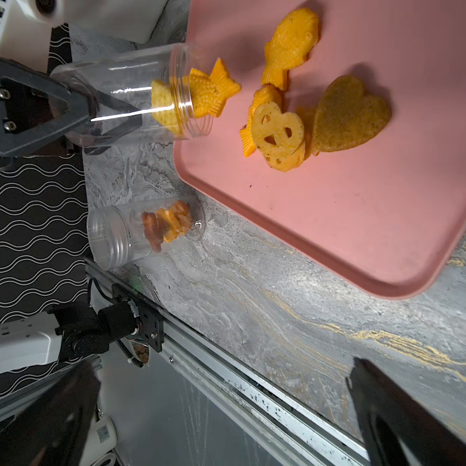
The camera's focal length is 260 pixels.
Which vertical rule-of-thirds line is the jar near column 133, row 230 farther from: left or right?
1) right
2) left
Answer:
1
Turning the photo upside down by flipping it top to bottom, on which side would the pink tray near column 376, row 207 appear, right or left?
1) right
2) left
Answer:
1
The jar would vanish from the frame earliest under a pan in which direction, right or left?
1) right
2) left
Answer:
1
